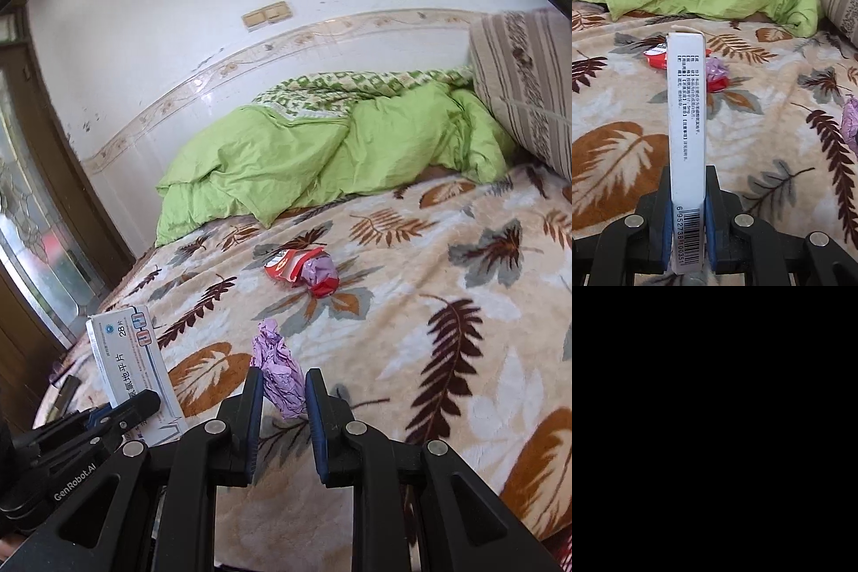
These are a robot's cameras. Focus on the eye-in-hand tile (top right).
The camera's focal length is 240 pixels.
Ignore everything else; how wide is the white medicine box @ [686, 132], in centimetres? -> 1.4 cm.
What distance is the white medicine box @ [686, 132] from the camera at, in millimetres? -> 90 mm.
